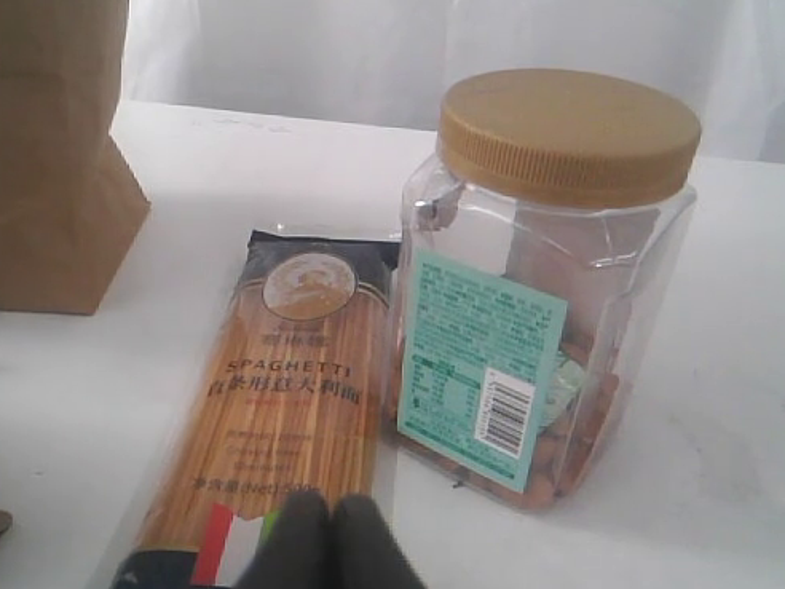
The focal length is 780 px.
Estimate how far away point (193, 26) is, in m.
0.775
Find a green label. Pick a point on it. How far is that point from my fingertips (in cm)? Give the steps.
Where the fingertips would meet: pixel (327, 551), depth ≈ 12.0 cm
Green label: pixel (484, 332), depth ≈ 30.9 cm
Ahead = object depth − fingertip depth = 30.9 − 12.0 = 18.9 cm
Right of the fingertips ≈ 6.1 cm
Down from the fingertips ≈ -3.6 cm
Total distance = √(ahead² + right² + down²) = √(18.9² + 6.1² + (-3.6)²) = 20.2 cm
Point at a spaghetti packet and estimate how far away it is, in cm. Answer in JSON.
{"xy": [286, 412], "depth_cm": 35.1}
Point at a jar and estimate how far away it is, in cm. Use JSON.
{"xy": [548, 209], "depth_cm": 27.1}
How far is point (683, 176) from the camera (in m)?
0.278
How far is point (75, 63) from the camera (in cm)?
38.4
